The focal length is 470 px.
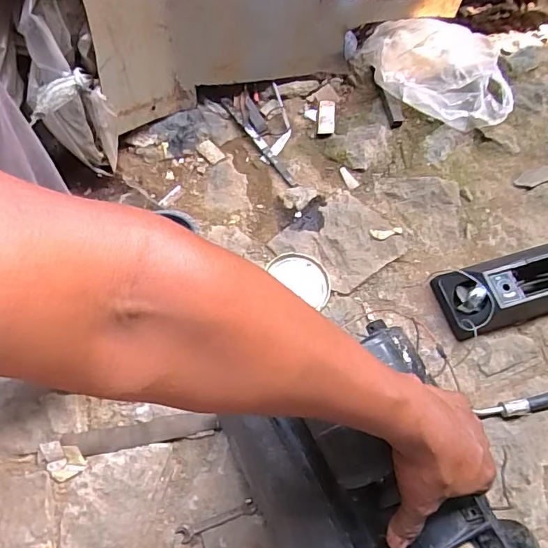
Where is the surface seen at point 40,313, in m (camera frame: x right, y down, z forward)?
(-0.086, 0.015, 0.175)

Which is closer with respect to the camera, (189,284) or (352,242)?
(189,284)

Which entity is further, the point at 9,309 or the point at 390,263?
the point at 390,263

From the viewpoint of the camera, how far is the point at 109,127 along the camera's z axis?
2.397ft

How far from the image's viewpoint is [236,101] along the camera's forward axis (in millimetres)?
859

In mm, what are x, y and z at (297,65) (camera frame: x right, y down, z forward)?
(43, -380, 866)

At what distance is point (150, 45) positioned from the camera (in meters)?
0.733

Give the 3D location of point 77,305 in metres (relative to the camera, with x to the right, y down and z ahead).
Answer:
(-0.077, 0.012, 0.186)

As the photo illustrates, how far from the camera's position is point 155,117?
2.680 ft

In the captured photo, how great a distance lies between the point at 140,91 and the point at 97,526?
2.101 ft

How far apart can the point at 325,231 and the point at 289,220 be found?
0.212 ft

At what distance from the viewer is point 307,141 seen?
2.781 ft

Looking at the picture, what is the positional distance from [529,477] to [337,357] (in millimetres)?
521

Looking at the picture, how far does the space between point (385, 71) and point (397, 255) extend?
34.4cm

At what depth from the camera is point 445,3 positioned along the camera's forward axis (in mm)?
854

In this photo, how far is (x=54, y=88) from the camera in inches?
24.48

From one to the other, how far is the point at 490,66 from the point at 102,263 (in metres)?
0.836

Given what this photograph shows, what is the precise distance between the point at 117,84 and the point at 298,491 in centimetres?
61.6

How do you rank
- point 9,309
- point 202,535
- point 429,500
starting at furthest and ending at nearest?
1. point 202,535
2. point 429,500
3. point 9,309

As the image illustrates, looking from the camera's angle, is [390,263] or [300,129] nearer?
[390,263]

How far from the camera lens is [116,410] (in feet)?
2.148

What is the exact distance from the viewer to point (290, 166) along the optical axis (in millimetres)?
823

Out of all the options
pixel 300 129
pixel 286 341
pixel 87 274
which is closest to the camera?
pixel 87 274
